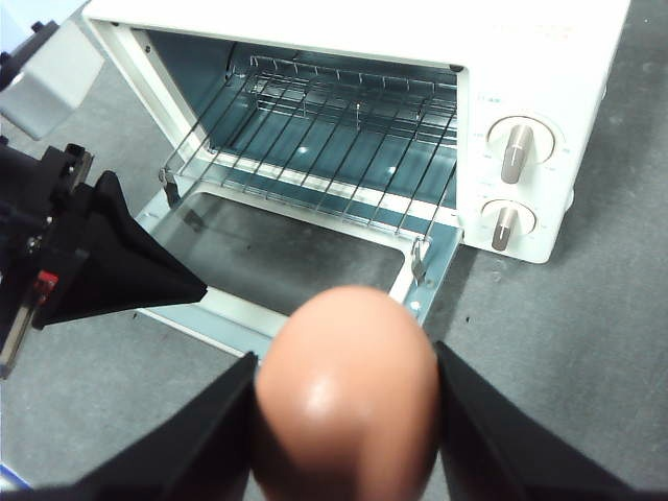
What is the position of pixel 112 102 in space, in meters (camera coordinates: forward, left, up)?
(0.631, 0.307, 0.195)

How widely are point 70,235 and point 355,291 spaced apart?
0.190 meters

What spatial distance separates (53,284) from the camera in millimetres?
233

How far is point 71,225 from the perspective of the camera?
0.239m

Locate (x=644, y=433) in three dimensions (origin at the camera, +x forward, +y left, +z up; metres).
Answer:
(0.314, -0.202, -0.123)

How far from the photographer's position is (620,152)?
43.5 centimetres

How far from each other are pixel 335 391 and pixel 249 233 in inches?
15.34

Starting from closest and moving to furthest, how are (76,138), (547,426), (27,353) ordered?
1. (547,426)
2. (27,353)
3. (76,138)

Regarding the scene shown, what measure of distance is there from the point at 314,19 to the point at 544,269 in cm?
26.3

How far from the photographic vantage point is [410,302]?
0.383 metres

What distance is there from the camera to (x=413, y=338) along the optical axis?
0.103 m

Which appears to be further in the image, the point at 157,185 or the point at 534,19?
the point at 157,185

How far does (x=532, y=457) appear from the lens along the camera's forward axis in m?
0.072

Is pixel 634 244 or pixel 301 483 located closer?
pixel 301 483

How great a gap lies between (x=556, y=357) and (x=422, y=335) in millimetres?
289

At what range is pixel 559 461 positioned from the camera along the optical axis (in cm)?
7.1

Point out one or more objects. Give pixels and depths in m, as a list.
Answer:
- door (293, 266): 0.439 m
- reddish-brown egg (344, 397): 0.093 m
- oven (543, 104): 0.243 m

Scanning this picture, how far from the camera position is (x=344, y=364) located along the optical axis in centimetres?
9.5
